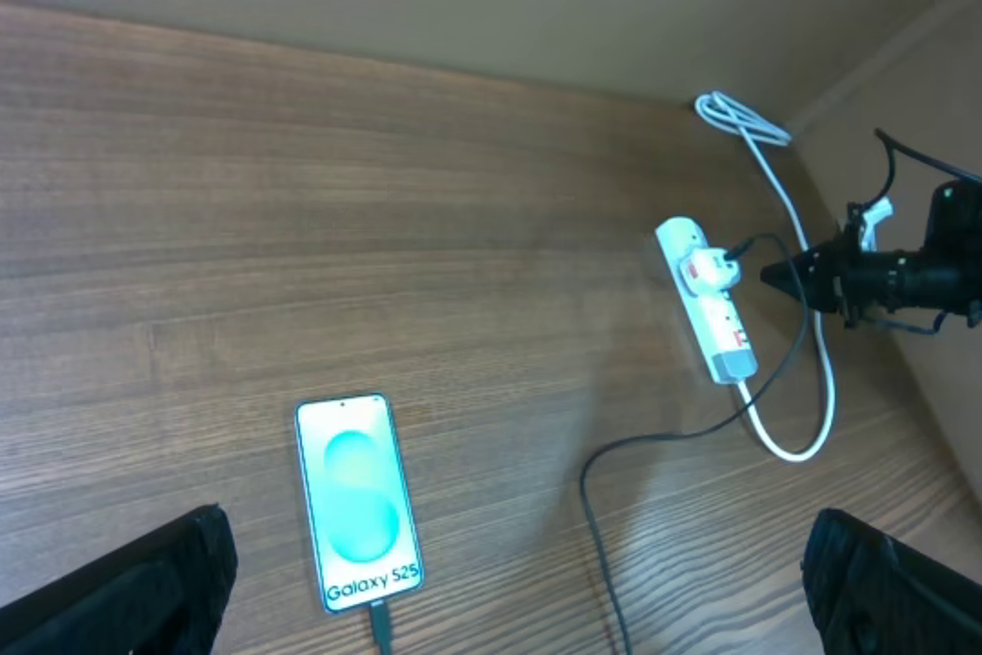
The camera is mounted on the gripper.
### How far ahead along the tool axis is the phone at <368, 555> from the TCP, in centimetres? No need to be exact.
23 centimetres from the fingertips.

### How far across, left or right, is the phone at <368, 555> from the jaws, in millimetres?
I'd say 112 millimetres to the left.

